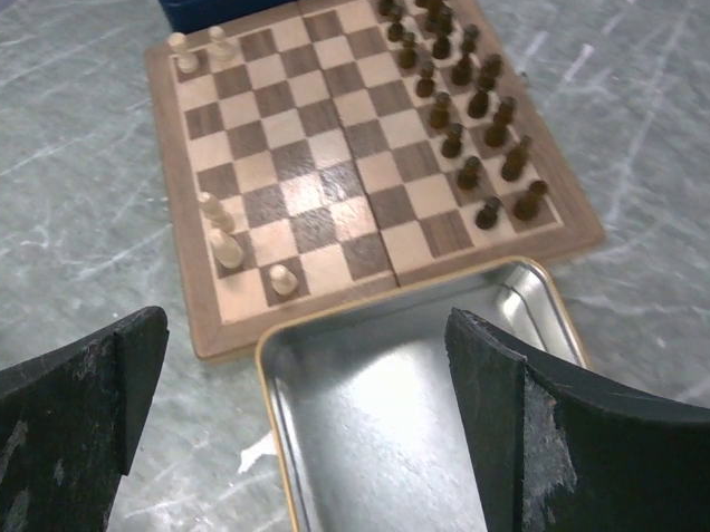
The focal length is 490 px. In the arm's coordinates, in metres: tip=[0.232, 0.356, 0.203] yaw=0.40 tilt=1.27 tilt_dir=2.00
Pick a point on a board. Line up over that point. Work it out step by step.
Board: at (296, 135)
Going straight down, the gripper lands at: (346, 400)
Error right in the picture ≈ -0.033 m
Error up in the picture ≈ 0.196 m
Picture right, in the arm's axes = (cos(yaw), sin(yaw)) = (cos(0.40), sin(0.40)) = (0.921, 0.389)
Picture up, in the arm's axes = (-sin(yaw), cos(yaw)) = (-0.389, 0.921)
Move = error right × picture right + error up × picture up = -0.033 × (0.921, 0.389) + 0.196 × (-0.389, 0.921) = (-0.107, 0.168) m
Goal = tip + move = (0.232, 0.356) + (-0.107, 0.168) = (0.125, 0.524) m
Length of the move = √((-0.107)² + 0.168²) = 0.199 m
Lined up before the move (within 0.02 m)? 0.199 ≥ 0.02, so no
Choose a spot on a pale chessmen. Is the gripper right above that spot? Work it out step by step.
Pale chessmen: at (188, 63)
Going straight down, the gripper lands at: (346, 400)
Error right in the picture ≈ -0.125 m
Error up in the picture ≈ 0.271 m
Picture right, in the arm's axes = (cos(yaw), sin(yaw)) = (cos(0.40), sin(0.40)) = (0.921, 0.389)
Picture up, in the arm's axes = (-sin(yaw), cos(yaw)) = (-0.389, 0.921)
Move = error right × picture right + error up × picture up = -0.125 × (0.921, 0.389) + 0.271 × (-0.389, 0.921) = (-0.221, 0.201) m
Goal = tip + move = (0.232, 0.356) + (-0.221, 0.201) = (0.011, 0.557) m
Length of the move = √((-0.221)² + 0.201²) = 0.299 m
Lined up (within 0.02 m)? 0.299 ≥ 0.02, so no
